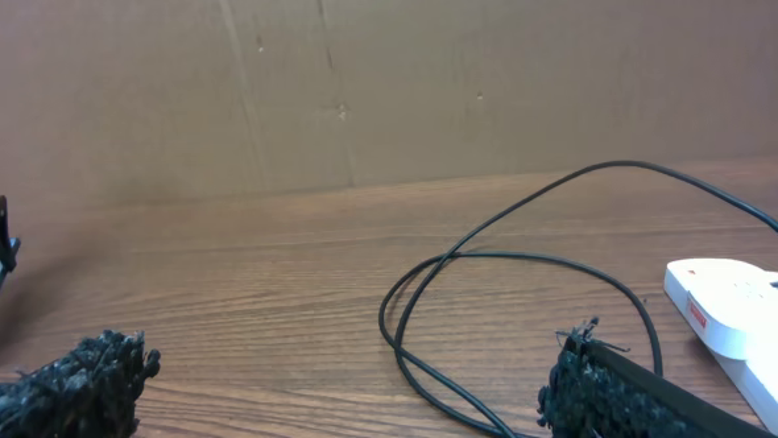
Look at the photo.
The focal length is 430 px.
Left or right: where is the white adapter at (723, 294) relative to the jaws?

For alignment with the white adapter at (723, 294), the direction of travel is right.

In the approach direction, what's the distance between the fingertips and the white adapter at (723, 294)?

Only counting the approach direction, the white adapter at (723, 294) is forward of the fingertip plane by 15.5 centimetres.

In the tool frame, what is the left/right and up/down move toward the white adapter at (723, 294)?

Aligning the claw with the white adapter at (723, 294) in gripper coordinates takes 24.0 centimetres right and 10.0 centimetres down.

